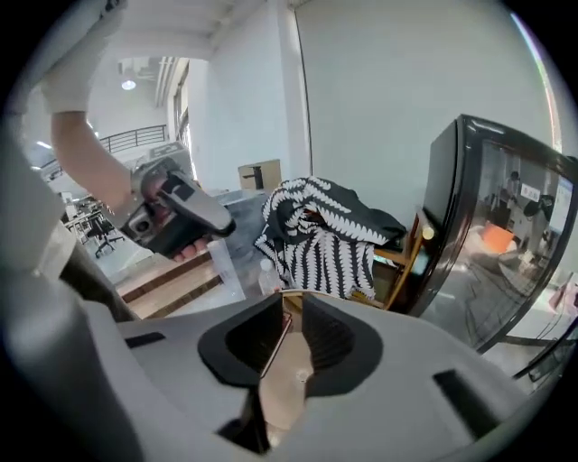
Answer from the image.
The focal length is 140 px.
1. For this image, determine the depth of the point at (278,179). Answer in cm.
The camera is 97.7 centimeters from the point at (278,179).
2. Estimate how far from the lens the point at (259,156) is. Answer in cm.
Roughly 104.5 centimeters.
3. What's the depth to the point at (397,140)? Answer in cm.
Depth: 59.5 centimeters.
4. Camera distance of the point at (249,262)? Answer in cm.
79.1 centimeters or so.
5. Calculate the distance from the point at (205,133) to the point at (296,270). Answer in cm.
Roughly 227.0 centimeters.
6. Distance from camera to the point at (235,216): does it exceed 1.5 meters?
no
